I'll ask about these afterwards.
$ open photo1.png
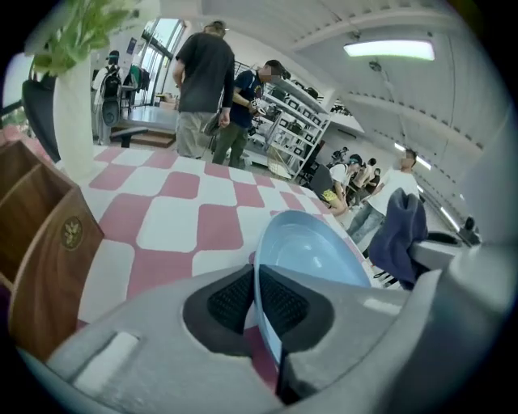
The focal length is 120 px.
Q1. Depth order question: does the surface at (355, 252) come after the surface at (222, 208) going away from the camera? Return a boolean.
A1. True

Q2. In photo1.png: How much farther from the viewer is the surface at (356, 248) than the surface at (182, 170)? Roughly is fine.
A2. 5 centimetres.

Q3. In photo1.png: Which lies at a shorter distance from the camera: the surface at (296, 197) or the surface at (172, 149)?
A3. The surface at (296, 197).

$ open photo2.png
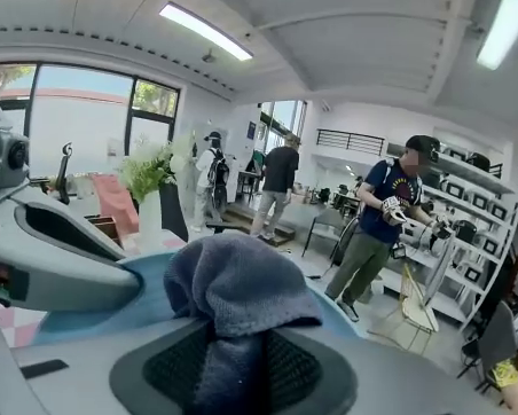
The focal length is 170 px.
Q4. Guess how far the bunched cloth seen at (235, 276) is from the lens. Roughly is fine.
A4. 8 centimetres.

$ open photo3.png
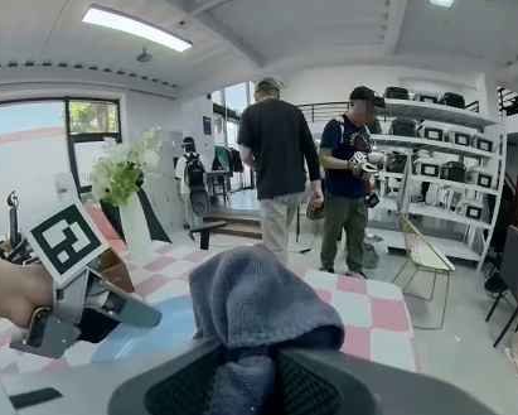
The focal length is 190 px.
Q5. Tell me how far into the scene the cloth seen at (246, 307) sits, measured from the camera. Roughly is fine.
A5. 8 centimetres.

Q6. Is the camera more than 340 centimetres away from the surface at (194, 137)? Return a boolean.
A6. True

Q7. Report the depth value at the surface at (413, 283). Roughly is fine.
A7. 153 centimetres.

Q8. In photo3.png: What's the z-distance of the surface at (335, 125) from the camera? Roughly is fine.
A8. 132 centimetres.

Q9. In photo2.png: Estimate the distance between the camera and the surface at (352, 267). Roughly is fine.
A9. 133 centimetres.

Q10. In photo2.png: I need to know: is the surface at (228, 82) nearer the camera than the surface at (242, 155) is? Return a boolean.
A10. True

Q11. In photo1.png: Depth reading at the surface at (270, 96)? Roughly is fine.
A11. 172 centimetres.

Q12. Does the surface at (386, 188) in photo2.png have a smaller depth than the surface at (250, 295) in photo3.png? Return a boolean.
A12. False

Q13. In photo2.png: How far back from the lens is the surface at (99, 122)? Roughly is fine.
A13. 212 centimetres.

